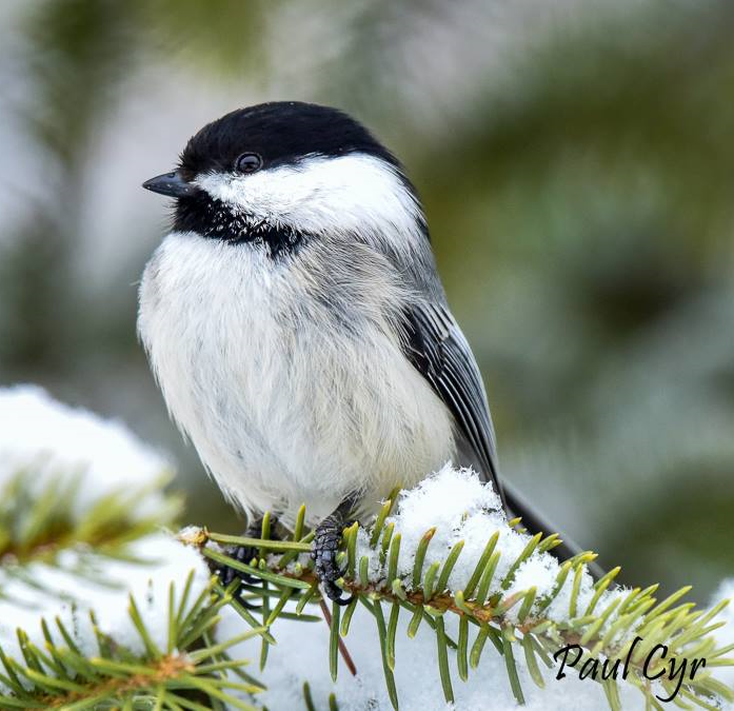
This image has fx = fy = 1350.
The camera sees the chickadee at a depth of 208 mm.
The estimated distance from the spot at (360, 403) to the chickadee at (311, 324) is 15 mm.
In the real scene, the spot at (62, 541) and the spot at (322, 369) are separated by 56 mm, point to point.
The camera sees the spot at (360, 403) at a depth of 210 mm.
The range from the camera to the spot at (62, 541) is 165 mm.
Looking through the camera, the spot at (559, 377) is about 250 mm away.
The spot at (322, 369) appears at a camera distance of 207 mm.
